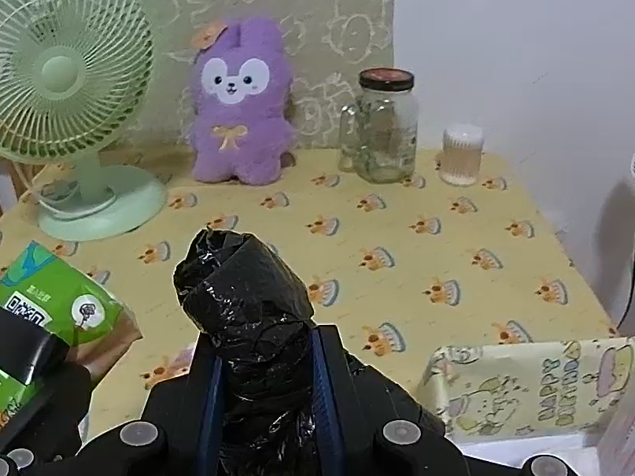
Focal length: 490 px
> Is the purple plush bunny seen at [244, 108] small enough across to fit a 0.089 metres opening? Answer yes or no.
no
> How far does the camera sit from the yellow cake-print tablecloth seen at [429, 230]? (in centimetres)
about 52.7 centimetres
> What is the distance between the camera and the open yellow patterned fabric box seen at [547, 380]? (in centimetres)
about 24.4 centimetres
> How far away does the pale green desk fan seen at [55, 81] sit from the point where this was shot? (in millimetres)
about 409 millimetres
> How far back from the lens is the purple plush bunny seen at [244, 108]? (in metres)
about 0.607 metres
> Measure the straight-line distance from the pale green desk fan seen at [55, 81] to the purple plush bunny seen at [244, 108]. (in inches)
about 10.2 inches
